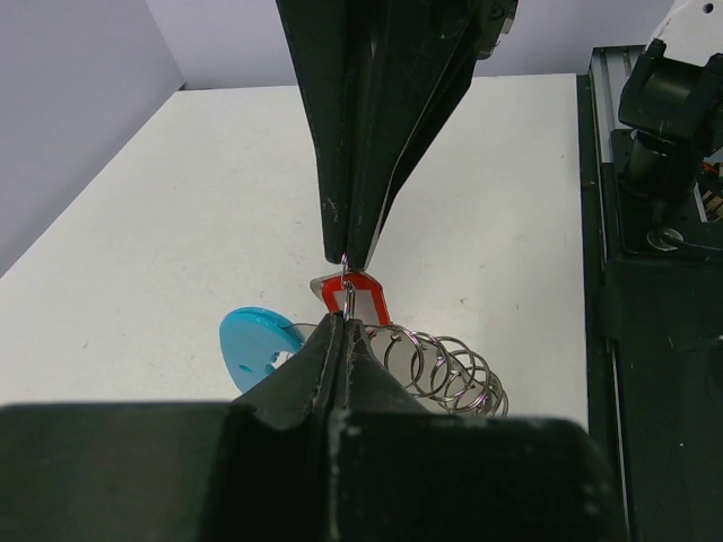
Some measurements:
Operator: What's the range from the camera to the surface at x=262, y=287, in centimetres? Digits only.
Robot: 48.4
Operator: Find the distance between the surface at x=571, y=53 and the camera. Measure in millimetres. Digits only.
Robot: 659
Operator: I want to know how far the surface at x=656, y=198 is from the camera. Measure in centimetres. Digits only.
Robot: 44.3
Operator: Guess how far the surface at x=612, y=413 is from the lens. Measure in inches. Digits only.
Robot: 13.2
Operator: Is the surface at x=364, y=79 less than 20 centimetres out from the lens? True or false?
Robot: True
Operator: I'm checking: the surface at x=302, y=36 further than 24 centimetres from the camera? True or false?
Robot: False
